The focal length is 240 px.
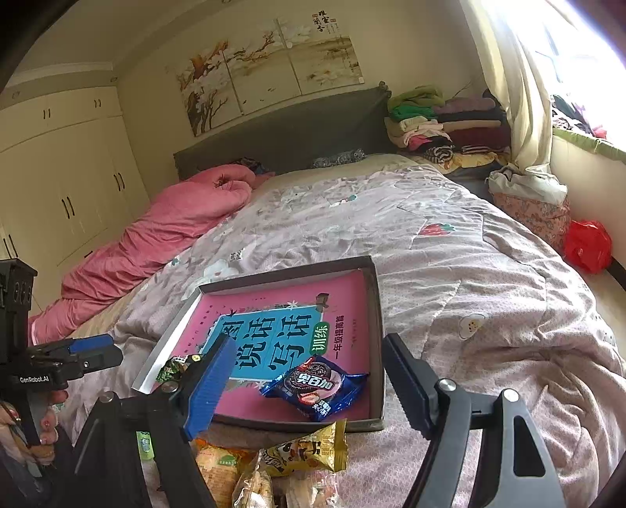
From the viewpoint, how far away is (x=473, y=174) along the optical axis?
1183 millimetres

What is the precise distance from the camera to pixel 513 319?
0.558 ft

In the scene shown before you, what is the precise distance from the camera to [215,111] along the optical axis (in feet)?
6.222

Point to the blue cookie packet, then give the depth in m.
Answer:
(315, 386), 0.184 m

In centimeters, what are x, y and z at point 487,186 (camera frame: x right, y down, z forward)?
(110.2, -54.1, 111.7)

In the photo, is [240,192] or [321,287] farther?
[240,192]

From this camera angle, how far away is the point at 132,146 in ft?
6.805

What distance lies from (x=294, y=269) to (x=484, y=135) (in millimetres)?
1707

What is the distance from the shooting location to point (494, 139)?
3.543ft

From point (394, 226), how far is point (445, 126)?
55.28 inches

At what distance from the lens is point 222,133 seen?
1.941 meters

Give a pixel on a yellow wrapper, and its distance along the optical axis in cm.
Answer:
(308, 449), 13.1 cm

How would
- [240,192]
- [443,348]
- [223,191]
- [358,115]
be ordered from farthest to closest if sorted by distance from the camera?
[358,115] → [240,192] → [223,191] → [443,348]

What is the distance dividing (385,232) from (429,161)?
1.167m

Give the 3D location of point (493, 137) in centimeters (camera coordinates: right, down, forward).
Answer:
(125.2, -92.9, 107.6)

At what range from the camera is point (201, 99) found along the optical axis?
1817mm

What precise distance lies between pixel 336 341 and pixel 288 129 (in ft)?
6.780

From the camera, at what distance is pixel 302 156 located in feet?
6.167

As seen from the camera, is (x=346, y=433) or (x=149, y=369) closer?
(x=346, y=433)
